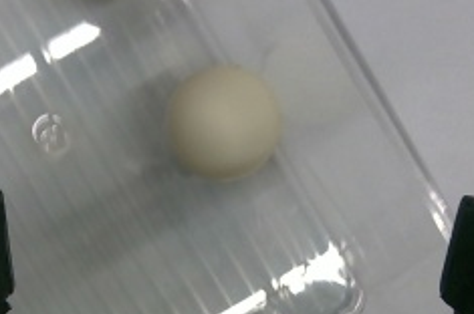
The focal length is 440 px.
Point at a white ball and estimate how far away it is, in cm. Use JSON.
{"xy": [222, 109], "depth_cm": 15.3}
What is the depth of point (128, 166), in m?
0.17
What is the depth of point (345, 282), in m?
0.18
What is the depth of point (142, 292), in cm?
17.7
